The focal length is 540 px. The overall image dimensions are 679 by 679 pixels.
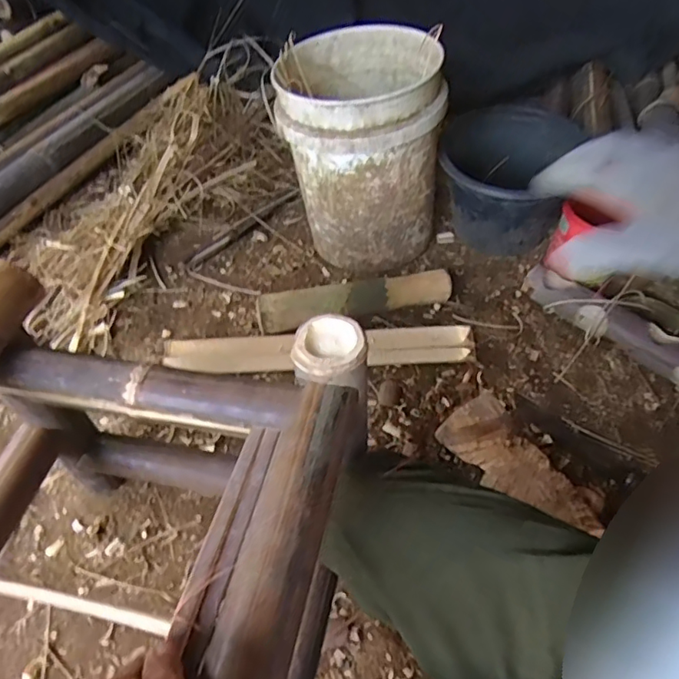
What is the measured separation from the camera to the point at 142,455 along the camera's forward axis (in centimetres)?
76.1

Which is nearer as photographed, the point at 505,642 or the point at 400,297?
the point at 505,642

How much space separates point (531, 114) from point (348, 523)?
0.919 meters

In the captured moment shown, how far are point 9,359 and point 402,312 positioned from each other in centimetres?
66.4

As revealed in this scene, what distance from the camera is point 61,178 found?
1253 mm

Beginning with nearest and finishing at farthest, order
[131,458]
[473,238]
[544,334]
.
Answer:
[131,458]
[544,334]
[473,238]

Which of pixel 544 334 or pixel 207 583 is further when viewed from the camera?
pixel 544 334

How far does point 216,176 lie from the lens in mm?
1264

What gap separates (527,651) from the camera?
1.482 feet

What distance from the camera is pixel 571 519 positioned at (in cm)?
75.4

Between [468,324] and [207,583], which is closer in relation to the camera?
[207,583]

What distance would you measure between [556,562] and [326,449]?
21.9 cm

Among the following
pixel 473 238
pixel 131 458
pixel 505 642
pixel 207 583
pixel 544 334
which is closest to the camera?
pixel 207 583

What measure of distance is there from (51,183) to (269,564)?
3.802ft

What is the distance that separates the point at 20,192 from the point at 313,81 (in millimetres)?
683

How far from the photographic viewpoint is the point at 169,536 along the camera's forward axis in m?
0.798

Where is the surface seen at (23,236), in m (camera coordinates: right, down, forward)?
(-0.675, -0.219, 1.162)

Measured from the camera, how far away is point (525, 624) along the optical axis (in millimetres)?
453

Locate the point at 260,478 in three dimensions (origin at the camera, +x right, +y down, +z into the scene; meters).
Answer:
(-0.065, 0.115, 0.448)

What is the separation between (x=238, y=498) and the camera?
0.439 metres

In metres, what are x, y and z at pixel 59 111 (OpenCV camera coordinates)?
(-0.678, -0.552, 1.317)

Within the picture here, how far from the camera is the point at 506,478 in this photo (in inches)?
31.14

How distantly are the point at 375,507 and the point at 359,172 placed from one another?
0.612 metres
